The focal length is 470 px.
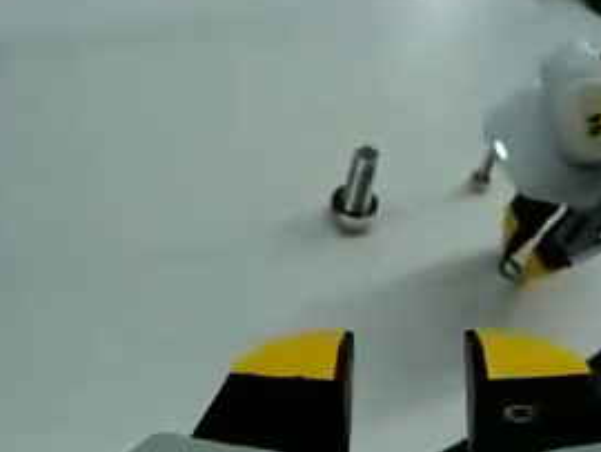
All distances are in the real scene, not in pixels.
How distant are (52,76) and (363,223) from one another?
0.351 m

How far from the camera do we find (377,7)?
60.2cm

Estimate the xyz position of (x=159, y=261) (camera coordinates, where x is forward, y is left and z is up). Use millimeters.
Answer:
(321, 99, -28)

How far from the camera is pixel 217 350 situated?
0.939 ft

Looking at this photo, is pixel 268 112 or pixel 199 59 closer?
pixel 268 112

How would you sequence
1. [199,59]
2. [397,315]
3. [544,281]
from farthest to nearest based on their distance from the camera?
[199,59]
[544,281]
[397,315]

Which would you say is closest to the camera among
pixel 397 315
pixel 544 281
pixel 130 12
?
pixel 397 315

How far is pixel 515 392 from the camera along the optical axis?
8.4 centimetres

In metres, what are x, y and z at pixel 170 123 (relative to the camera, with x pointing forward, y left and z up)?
(0.409, 0.119, 0.086)

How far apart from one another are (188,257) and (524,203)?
23.7 cm

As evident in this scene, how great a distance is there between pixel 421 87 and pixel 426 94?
1.2 centimetres

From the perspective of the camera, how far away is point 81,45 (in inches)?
18.53

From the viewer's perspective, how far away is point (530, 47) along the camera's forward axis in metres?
0.594

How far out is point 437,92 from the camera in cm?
48.3

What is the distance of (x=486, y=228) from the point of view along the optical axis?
36.6 centimetres

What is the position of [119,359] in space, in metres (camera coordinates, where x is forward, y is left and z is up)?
(0.274, 0.115, -0.086)

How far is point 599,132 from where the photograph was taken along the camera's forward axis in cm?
15.8

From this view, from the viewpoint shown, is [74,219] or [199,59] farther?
[199,59]

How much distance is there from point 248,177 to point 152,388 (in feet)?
0.608

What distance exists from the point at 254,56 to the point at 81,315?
12.96 inches

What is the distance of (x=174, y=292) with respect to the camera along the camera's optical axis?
0.308m

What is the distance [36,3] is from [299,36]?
375mm
